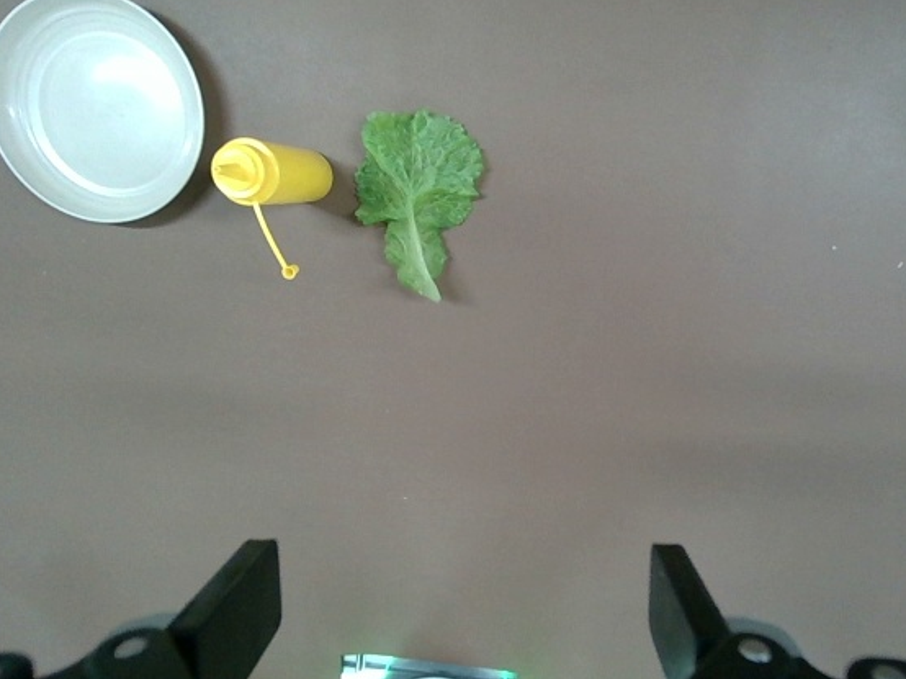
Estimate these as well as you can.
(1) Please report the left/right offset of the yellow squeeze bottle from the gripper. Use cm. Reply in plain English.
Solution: Just about 17 cm left.
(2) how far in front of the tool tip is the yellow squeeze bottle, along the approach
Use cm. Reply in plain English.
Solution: About 30 cm.
